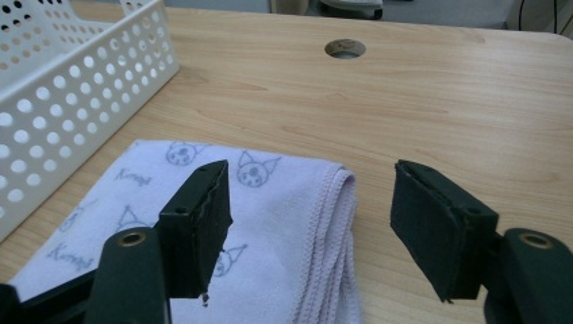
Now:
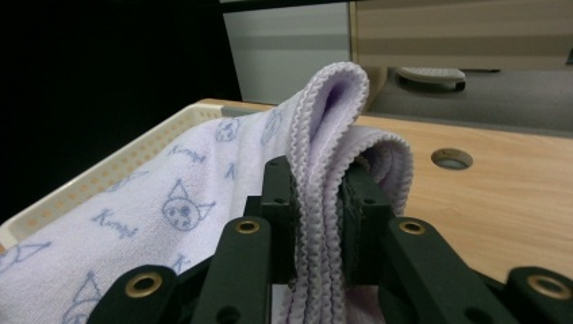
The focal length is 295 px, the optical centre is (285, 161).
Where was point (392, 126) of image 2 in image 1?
[289, 21]
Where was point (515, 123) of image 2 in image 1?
hidden
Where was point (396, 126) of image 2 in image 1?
[293, 21]
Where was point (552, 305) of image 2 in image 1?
on the gripper
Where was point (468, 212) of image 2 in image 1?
[354, 95]
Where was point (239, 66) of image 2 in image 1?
out of view
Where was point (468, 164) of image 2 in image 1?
[361, 53]
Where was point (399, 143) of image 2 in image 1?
moved
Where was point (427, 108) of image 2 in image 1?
hidden
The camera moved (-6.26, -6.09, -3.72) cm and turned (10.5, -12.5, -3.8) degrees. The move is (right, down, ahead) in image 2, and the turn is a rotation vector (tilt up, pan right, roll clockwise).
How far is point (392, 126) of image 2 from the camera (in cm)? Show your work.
Match in image 1: (289, 21)
Lens distortion: small
Corrected for the turn = (289, 21) rotated by (-10.5, 12.5, 3.8) degrees = (360, 82)
Shift in y = 82 - 126 = -44 px
Pixels from centre = 82 - 161 = -79 px
Depth = (focal length × move down - pixels from centre × move ahead) / shift = (295 × (-6.09) - (-79) × (-3.72)) / (-44) = (-1796.55 - 293.88) / (-44) = -2090.43 / (-44) = 47.5 cm
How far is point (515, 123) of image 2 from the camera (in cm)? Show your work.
Match in image 1: hidden, so can't triangulate
Depth by eye ≈ 134.5 cm
